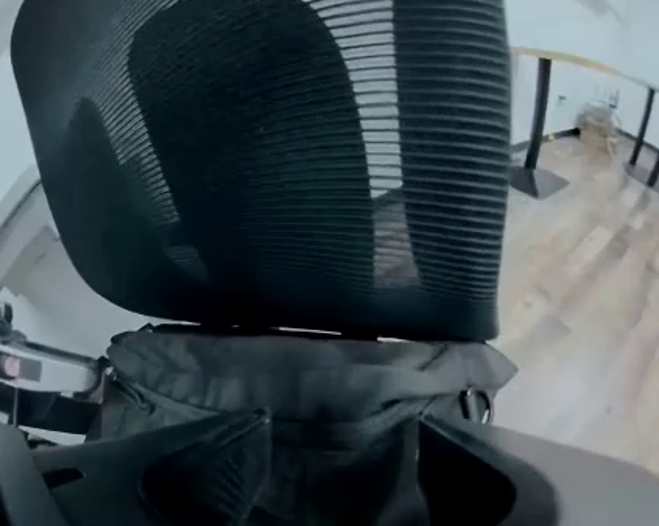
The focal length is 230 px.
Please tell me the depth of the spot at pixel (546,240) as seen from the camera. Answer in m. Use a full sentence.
Seen from the camera, the spot at pixel (546,240) lies at a depth of 0.841 m.
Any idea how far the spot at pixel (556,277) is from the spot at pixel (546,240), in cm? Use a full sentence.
From the spot at pixel (556,277) to the spot at pixel (546,240) it is 21.4 cm.
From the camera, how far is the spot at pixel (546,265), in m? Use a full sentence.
In camera coordinates, the spot at pixel (546,265) has a depth of 0.766 m.
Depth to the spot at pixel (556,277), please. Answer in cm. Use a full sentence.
Relative to the camera, the spot at pixel (556,277) sits at a depth of 71.5 cm.
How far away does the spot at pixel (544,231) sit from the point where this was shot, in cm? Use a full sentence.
The z-distance from the camera to the spot at pixel (544,231) is 87.5 cm.
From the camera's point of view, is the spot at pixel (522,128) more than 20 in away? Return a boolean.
true
